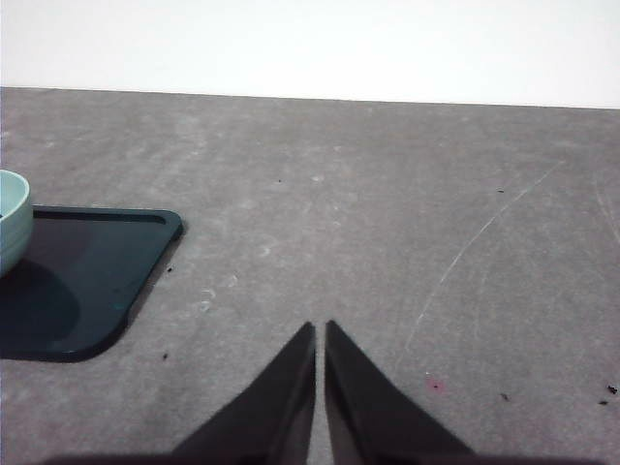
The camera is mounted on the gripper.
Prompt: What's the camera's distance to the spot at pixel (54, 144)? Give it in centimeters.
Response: 52.3 cm

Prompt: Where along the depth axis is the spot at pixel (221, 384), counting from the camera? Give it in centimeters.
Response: 24.4 cm

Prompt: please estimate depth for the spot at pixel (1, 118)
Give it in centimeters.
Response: 59.5 cm

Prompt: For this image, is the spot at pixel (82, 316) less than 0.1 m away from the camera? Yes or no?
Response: No

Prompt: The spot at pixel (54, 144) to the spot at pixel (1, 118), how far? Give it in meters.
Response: 0.147 m

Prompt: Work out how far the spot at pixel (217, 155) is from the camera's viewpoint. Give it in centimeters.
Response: 50.2 cm

